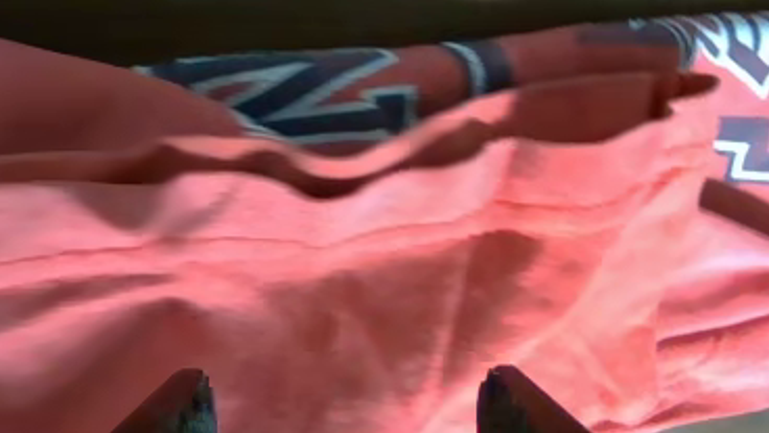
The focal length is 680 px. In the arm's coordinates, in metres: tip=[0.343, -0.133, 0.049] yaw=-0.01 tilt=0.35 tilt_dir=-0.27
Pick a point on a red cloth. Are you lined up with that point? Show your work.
Red cloth: pixel (304, 266)
Where the gripper would land: (278, 245)
Gap right in the image ≈ 0.005 m
Gap up in the image ≈ -0.007 m
Image right, in the arm's axes = (cos(yaw), sin(yaw)) = (cos(-0.01), sin(-0.01)) = (1.000, -0.010)
Image up, in the arm's axes = (-sin(yaw), cos(yaw)) = (0.010, 1.000)
Move = gap right × image right + gap up × image up = 0.005 × (1.000, -0.010) + (-0.007) × (0.010, 1.000) = (0.005, -0.007) m
New position = tip + move = (0.343, -0.133) + (0.005, -0.007) = (0.348, -0.140) m
Length of the move = √(0.005² + (-0.007)²) = 0.009 m
Lined up (within 0.02 m)? 0.009 < 0.02, so yes
